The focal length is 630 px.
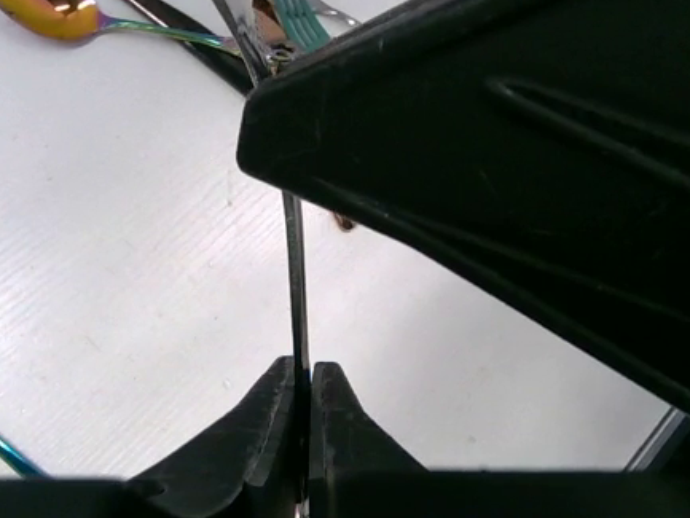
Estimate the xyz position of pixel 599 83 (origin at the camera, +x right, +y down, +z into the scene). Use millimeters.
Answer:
(26, -18, 65)

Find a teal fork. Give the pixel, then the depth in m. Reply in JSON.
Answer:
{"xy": [297, 7], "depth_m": 0.360}

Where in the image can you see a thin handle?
(295, 276)

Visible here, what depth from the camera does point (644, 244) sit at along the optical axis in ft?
0.232

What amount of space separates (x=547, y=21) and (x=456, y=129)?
1.4cm

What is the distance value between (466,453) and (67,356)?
22.6 centimetres

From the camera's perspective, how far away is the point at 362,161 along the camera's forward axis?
78 mm

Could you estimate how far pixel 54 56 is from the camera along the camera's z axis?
32.0cm

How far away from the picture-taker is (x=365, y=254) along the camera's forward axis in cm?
35.9

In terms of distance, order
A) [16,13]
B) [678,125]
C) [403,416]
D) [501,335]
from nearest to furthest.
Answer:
[678,125], [16,13], [403,416], [501,335]

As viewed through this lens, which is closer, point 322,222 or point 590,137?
point 590,137

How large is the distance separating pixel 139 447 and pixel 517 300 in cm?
27.1

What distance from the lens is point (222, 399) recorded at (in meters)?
0.320

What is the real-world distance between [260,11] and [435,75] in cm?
31.8

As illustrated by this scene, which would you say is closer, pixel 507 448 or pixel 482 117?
pixel 482 117

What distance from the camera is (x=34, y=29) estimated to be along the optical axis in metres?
0.308

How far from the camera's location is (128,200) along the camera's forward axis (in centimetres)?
32.1

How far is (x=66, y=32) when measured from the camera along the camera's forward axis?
1.031ft

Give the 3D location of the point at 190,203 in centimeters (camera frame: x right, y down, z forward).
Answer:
(-8.2, -2.9, 33.1)

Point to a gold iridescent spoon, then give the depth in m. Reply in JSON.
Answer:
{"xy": [43, 2], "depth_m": 0.306}
